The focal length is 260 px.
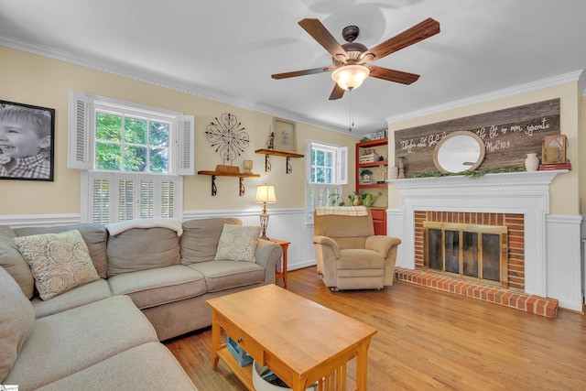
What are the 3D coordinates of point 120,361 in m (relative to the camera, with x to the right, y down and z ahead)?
(-0.73, 0.70, 1.12)

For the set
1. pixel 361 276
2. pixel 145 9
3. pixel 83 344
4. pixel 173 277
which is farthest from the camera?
pixel 361 276

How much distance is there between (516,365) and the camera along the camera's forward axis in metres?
1.83

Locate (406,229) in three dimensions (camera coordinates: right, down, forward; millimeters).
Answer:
(1726, 517, 4012)

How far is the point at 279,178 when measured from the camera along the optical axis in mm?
4125

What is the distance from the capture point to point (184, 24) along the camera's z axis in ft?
6.60

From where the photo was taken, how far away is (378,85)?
119 inches

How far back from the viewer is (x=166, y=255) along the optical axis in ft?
8.44

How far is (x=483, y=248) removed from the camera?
331 centimetres

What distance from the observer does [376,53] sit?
5.64 ft

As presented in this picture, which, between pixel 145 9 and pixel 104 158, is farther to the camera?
pixel 104 158

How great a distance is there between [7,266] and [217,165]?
209 centimetres

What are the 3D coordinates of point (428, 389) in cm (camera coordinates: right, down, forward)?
(83, 119, 161)

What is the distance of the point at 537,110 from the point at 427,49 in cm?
177

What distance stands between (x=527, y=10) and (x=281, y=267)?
3482 mm

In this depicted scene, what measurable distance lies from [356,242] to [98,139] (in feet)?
10.8

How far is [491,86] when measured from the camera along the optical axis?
122 inches

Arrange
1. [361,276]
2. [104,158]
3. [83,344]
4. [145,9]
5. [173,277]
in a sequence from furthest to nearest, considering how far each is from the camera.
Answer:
[361,276], [104,158], [173,277], [145,9], [83,344]

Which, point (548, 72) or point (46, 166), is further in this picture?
point (548, 72)

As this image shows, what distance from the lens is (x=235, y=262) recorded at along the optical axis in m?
2.72

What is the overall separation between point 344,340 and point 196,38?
2456 millimetres

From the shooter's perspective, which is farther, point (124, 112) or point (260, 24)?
point (124, 112)

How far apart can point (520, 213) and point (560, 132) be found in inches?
37.7
